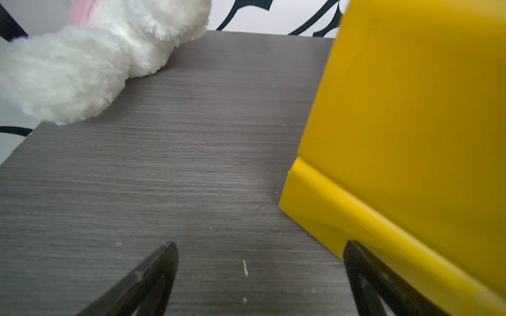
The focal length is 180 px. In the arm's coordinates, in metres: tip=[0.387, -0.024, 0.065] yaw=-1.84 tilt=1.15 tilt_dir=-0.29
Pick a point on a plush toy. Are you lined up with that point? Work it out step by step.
Plush toy: at (66, 71)
Going straight down, the gripper lands at: (255, 266)
Gap right in the picture ≈ -0.153 m
Gap up in the picture ≈ 0.113 m
Picture right, in the arm's axes = (cos(yaw), sin(yaw)) = (cos(-1.84), sin(-1.84)) = (-0.266, -0.964)
Picture up, in the arm's axes = (-sin(yaw), cos(yaw)) = (0.964, -0.266)
Move = gap right · picture right + gap up · picture up = -0.153 · (-0.266, -0.964) + 0.113 · (0.964, -0.266) = (0.150, 0.117) m
Target = tip + move = (0.387, -0.024) + (0.150, 0.117) = (0.537, 0.093) m
Distance to move = √(0.150² + 0.117²) = 0.190 m
Lined up (within 0.02 m)? 0.190 ≥ 0.02, so no
